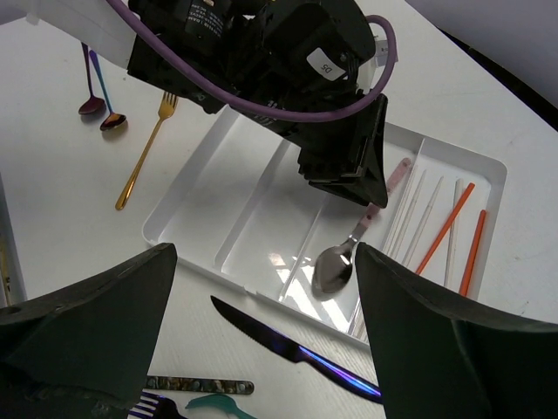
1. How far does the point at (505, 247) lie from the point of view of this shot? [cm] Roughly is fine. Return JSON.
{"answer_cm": 40}
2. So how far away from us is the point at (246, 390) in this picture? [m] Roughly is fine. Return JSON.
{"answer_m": 0.34}
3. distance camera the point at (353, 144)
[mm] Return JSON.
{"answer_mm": 316}
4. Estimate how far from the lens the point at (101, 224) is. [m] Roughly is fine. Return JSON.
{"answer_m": 0.43}
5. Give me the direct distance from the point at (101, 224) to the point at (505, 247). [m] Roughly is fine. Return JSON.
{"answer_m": 0.49}
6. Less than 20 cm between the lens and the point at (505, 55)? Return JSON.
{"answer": false}
